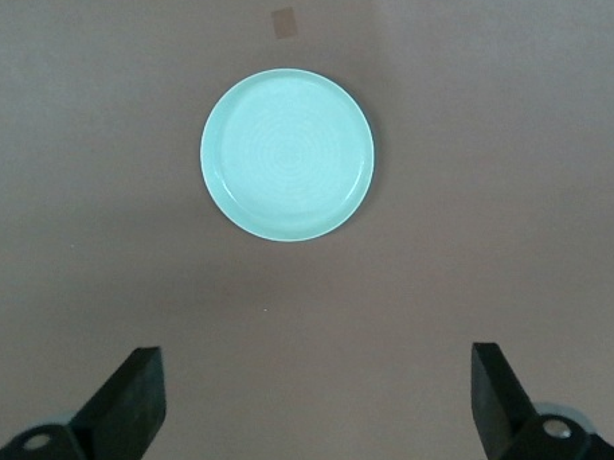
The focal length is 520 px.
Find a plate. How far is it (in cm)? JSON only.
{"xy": [288, 139], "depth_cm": 56.3}
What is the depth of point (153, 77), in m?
0.558
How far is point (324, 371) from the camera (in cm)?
59.6
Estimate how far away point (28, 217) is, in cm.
57.7
